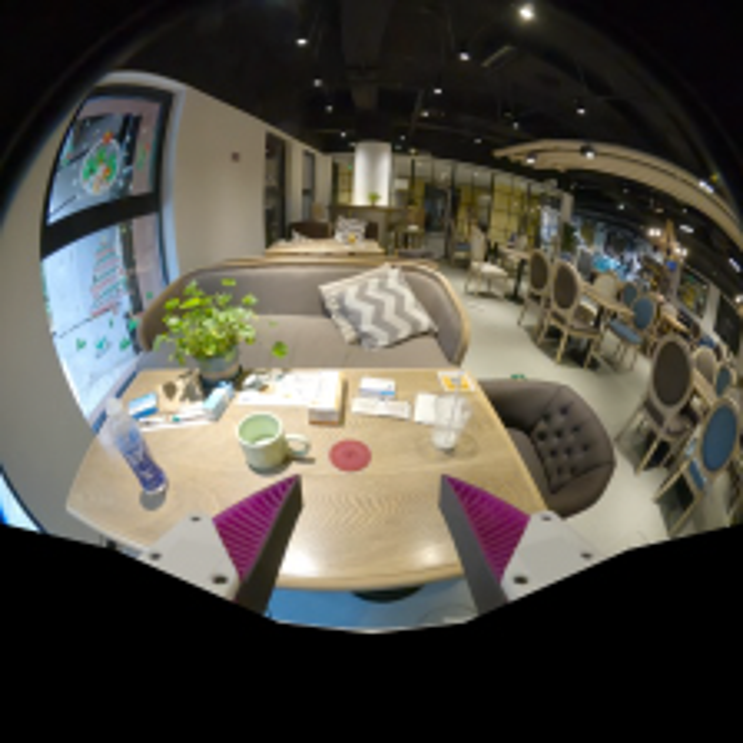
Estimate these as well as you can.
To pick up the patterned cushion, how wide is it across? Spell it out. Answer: Fourteen inches
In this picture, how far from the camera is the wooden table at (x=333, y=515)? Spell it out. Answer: Nineteen inches
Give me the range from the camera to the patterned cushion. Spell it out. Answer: Fifty-eight inches
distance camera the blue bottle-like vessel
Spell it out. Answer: Sixteen inches
